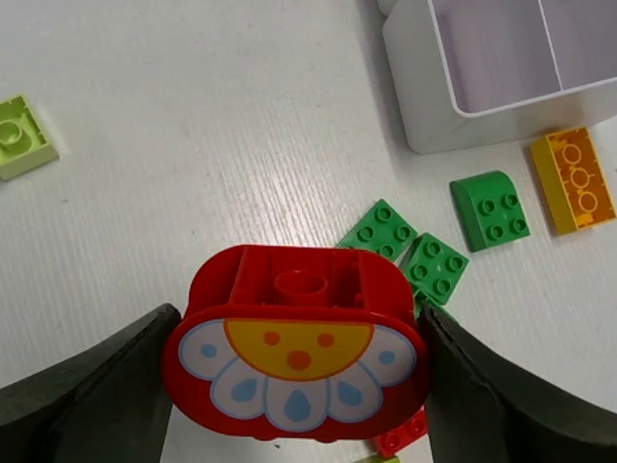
If this image were projected onto a thin screen and watched from behind the screen, would the green brick at (14, 147) appear to the left or right of the red lego at (297, 342)?
Right
If a ripple spread out evenly in all directions from the camera, which object would it pass first, the green brick at (14, 147) or the red lego at (297, 342)?
The red lego
Reading this image like a line of English text, which would you reach first, the red lego at (297, 342) or the green brick at (14, 147)?
The green brick
If a sonar at the camera pinged, whose echo would come back first, the green brick at (14, 147) or the red lego at (297, 342)?
The red lego
